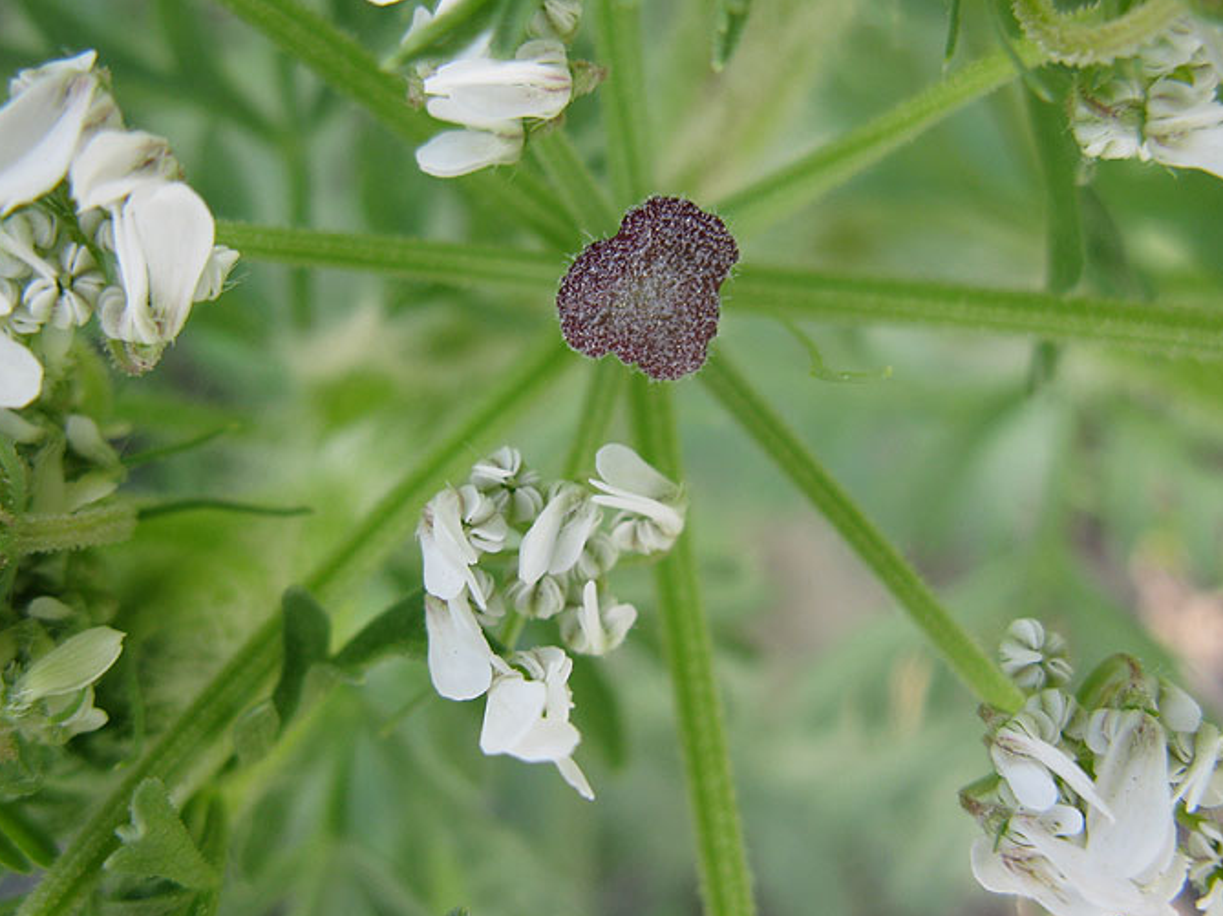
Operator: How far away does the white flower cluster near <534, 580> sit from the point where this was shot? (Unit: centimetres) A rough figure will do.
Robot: 6
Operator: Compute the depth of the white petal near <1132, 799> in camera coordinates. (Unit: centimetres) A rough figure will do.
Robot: 6
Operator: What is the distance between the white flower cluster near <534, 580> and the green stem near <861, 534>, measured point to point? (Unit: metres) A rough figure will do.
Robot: 0.01
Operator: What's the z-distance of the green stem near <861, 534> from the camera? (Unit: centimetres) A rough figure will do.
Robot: 6
